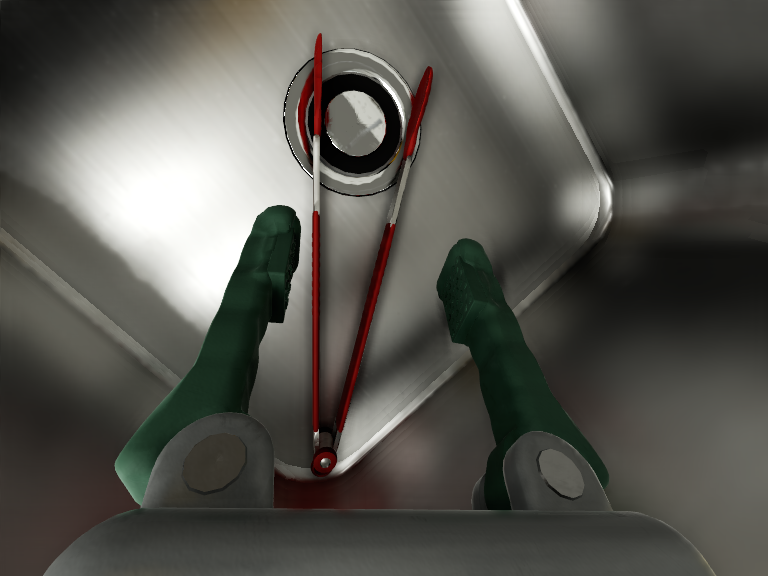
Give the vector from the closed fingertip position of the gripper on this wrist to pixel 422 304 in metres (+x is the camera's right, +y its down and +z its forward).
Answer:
(0.033, 0.027, 0.102)

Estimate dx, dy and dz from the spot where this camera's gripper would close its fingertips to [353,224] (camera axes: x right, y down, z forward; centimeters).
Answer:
(-1.7, -3.0, 8.1)

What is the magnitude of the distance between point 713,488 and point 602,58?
23.8 cm

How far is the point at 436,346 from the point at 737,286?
0.172 m

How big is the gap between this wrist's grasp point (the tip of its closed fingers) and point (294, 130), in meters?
0.118

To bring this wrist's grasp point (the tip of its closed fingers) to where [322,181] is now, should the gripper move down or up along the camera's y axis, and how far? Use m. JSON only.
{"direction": "up", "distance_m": 0.056}

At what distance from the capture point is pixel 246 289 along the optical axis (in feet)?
0.285

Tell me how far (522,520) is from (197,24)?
26.2cm

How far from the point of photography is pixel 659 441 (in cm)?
13.6

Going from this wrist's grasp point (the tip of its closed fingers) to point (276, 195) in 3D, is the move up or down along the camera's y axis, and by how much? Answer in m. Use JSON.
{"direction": "up", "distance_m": 0.046}

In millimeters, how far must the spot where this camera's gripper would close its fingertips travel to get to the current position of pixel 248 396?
78

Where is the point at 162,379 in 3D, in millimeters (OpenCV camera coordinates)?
(-142, 59, 201)

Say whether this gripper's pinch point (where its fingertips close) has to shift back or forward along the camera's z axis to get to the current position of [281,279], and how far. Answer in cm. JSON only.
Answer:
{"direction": "back", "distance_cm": 4.0}

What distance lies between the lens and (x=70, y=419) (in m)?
0.142

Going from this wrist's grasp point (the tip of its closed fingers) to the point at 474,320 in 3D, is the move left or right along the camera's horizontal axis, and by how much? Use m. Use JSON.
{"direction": "right", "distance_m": 0.036}

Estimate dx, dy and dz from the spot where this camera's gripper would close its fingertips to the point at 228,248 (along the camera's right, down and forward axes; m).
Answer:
(-0.096, -0.011, 0.066)

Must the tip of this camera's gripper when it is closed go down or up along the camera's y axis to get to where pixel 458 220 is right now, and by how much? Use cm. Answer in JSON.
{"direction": "up", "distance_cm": 3.6}

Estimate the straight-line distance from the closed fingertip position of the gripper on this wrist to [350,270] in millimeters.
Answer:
88

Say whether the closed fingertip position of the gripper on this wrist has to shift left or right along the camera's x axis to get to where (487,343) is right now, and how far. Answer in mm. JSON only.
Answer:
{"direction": "right", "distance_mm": 38}

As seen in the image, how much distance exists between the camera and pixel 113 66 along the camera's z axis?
0.571ft
